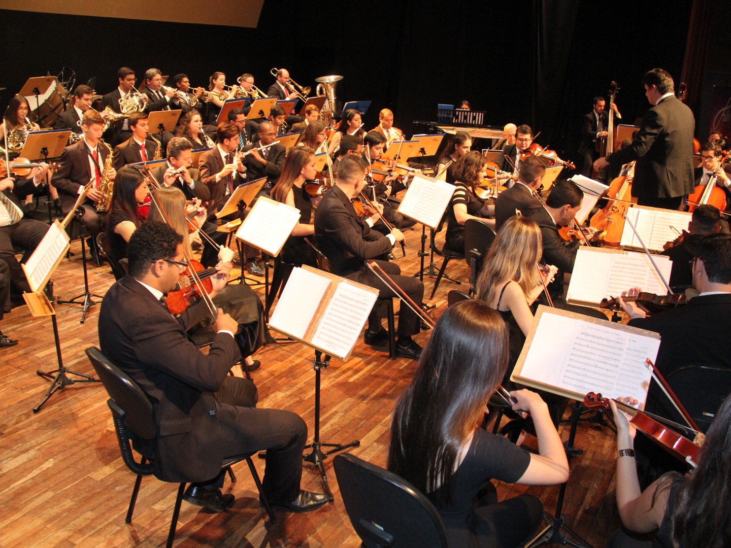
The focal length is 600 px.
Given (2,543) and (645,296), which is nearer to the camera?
(2,543)

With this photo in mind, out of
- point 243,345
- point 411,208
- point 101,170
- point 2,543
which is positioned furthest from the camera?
point 101,170

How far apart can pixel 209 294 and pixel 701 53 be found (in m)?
9.41

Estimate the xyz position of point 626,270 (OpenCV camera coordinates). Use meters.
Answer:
(1.40, -0.02, 3.22)

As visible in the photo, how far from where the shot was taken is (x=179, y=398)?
89.6 inches

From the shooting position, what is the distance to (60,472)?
302cm

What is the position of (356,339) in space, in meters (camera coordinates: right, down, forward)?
(-0.04, 0.27, 2.49)

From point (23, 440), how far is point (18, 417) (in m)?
0.25

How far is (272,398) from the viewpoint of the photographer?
12.2ft

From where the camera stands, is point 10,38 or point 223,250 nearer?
point 223,250

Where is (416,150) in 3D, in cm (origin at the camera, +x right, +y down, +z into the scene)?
(63, -154, 756)

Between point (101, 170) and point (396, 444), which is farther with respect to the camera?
point (101, 170)

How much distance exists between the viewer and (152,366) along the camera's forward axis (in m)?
2.19

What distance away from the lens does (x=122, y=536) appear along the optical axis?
2618 millimetres

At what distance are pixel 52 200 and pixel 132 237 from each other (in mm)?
5290

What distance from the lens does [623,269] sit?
10.6 feet

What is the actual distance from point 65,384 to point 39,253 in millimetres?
943

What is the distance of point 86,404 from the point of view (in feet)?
11.8

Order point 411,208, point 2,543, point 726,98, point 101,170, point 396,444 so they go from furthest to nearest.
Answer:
point 726,98, point 101,170, point 411,208, point 2,543, point 396,444

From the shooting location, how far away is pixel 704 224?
12.1 ft

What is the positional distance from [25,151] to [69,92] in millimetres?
4064

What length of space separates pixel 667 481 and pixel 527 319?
1276mm

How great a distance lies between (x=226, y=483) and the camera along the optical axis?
300cm
